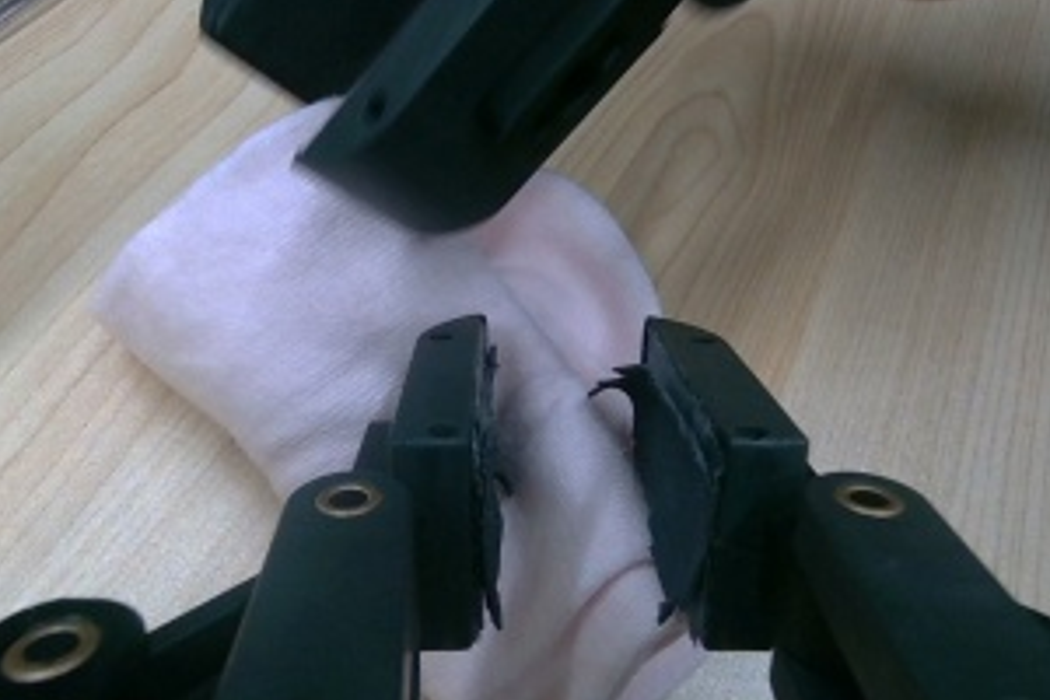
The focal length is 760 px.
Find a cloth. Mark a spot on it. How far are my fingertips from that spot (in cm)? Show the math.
Where the fingertips would meet: at (579, 409), depth ≈ 11.2 cm
Cloth: at (271, 299), depth ≈ 9.9 cm
Ahead = object depth - fingertip depth = 9.9 - 11.2 = -1.3 cm
Right of the fingertips ≈ -4.1 cm
Down from the fingertips ≈ -1.4 cm
Total distance = sqrt(ahead^2 + right^2 + down^2) = sqrt((-1.3)^2 + (-4.1)^2 + (-1.4)^2) = 4.5 cm
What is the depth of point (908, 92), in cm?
18.3
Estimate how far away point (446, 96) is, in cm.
7.8
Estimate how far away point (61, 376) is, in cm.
12.8
